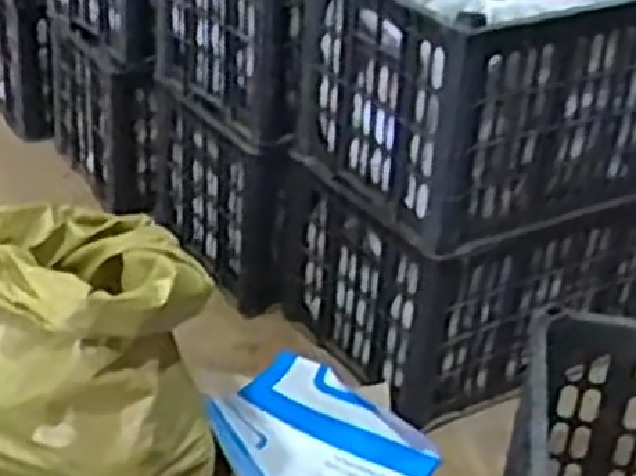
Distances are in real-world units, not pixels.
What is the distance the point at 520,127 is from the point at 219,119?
471 mm

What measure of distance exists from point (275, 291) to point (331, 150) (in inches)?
9.86

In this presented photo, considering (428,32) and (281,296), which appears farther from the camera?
(281,296)

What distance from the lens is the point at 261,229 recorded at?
1.540 meters

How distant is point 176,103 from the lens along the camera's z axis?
1642 mm

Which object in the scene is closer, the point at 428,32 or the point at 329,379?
the point at 428,32

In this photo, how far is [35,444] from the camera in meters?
0.983

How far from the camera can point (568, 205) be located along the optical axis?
1440 millimetres

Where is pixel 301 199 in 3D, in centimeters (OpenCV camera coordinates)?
(-2.3, -5.2, 148.5)

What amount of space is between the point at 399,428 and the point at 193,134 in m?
0.535

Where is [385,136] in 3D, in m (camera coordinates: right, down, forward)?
(0.081, -0.122, 1.314)

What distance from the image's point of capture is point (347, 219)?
1427 mm

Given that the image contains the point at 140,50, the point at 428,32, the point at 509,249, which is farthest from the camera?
the point at 140,50

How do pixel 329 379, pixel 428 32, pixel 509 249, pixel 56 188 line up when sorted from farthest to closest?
1. pixel 56 188
2. pixel 329 379
3. pixel 509 249
4. pixel 428 32

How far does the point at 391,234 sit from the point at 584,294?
15.63 inches

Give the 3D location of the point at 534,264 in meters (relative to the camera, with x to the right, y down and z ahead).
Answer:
(0.276, 0.035, 1.411)

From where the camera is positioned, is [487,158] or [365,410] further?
[365,410]

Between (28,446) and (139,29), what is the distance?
0.839m

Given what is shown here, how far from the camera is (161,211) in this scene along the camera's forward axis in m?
1.807

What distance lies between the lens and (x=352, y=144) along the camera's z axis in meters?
1.380

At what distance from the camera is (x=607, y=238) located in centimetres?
157.0

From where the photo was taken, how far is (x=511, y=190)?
129.9cm

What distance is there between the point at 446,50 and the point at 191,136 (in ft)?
1.820
